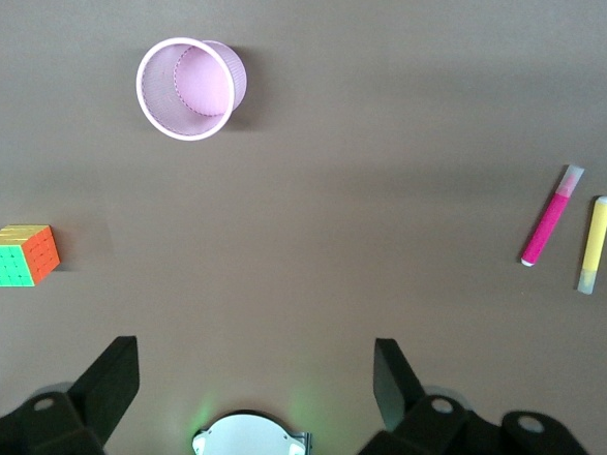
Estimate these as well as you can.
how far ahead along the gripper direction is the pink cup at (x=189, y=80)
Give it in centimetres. Roughly 29.6 centimetres.
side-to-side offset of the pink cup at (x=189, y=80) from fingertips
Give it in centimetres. Roughly 9.1 centimetres left.
